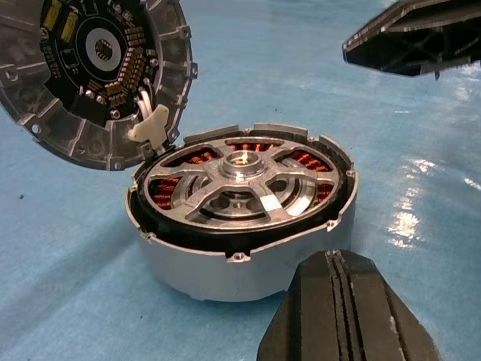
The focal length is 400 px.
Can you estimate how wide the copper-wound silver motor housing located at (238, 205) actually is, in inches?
about 3.6 in

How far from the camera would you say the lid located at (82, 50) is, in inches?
about 5.6 in

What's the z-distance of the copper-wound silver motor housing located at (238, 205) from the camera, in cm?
about 15.5 cm

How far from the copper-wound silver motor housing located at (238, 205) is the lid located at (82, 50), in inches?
about 3.2 in

